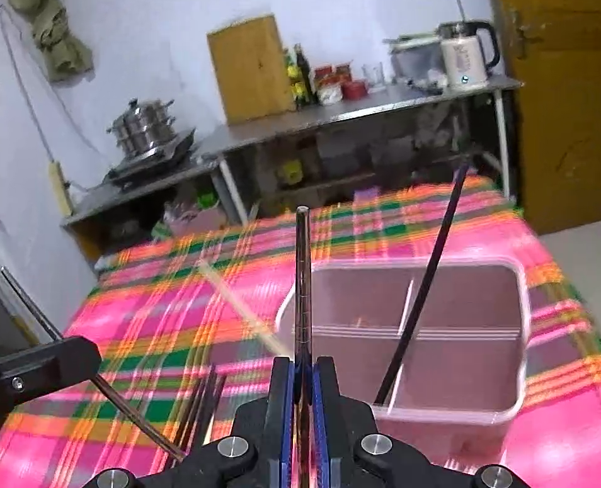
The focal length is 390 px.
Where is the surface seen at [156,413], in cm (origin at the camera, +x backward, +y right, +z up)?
(-37.0, -15.6, -18.0)

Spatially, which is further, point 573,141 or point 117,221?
point 117,221

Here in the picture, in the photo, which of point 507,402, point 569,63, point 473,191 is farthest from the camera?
point 569,63

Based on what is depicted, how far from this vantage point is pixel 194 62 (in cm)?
154.1

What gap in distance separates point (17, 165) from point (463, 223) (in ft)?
4.874

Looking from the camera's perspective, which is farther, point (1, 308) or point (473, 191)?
point (1, 308)

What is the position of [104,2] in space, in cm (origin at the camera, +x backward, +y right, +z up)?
(-136.5, -88.6, 113.3)

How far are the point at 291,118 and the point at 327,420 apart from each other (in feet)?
4.646

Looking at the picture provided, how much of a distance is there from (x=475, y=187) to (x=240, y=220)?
973 mm

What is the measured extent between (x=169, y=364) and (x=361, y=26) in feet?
4.997

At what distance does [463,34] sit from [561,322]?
112.0cm

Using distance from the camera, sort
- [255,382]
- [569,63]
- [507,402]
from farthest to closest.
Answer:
[569,63] > [255,382] > [507,402]

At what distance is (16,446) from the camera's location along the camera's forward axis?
360 millimetres

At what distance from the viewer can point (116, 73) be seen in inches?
60.85

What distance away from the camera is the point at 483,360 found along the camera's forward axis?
0.659 feet

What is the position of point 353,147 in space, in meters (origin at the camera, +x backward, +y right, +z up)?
(-1.587, 0.219, 0.408)

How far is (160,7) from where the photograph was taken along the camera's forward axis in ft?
4.615

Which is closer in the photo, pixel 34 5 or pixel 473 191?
pixel 473 191

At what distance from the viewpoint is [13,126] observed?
1158 millimetres

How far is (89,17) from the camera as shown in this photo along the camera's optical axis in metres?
1.391

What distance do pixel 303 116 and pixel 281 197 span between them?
41.4 centimetres

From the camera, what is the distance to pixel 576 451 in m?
0.199

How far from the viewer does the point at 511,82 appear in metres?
1.116
